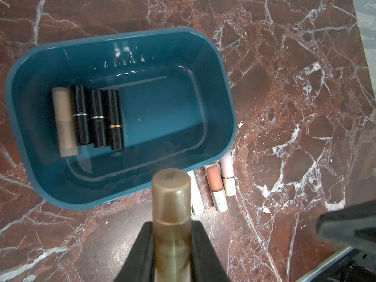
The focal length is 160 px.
### If the end effector travels 0.066 metres straight along where it's pointed, does it stop short of the storage box at pixel (12, 102)? True or false?
true

### What's the tool-frame vertical offset between the gripper's line and the storage box at pixel (12, 102)? Answer in m. No need to be exact. Answer in a sentence.
Shift 0.05 metres up to line up.

### Which way should you move, and how far in each direction, so you point directly at the taupe lipstick at pixel (171, 195)? Answer in m. No need to be exact. Answer in a sentence.
Slide 0.00 metres to the left and 0.04 metres up.

### State whether the storage box at pixel (12, 102) appears left or right of the gripper. Tell me briefly.
Left, that's it.

